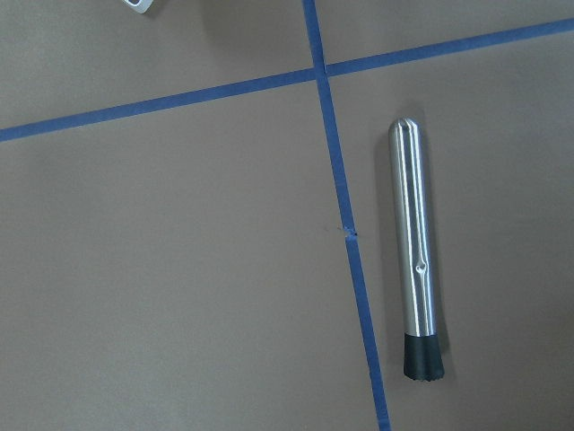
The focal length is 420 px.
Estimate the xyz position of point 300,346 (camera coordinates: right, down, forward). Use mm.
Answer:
(11, 110, 358)

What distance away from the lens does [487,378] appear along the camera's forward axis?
356mm

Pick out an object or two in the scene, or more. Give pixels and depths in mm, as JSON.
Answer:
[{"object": "steel muddler", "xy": [417, 260], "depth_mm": 334}]

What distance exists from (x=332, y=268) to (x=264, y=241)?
2.44 inches

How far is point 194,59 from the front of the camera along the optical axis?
0.344 meters

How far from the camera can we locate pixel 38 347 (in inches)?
14.31

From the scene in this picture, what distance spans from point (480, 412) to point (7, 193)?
44.7cm

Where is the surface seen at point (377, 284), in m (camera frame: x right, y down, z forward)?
(0.076, 0.056, 0.353)

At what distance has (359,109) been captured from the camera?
13.55 inches

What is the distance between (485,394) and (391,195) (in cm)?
19.0

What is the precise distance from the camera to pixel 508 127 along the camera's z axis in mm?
343

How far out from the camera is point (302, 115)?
1.133ft

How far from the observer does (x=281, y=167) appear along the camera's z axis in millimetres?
349

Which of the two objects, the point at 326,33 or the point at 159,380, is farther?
the point at 159,380

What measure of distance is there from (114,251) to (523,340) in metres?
0.356

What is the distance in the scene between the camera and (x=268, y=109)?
0.346 meters
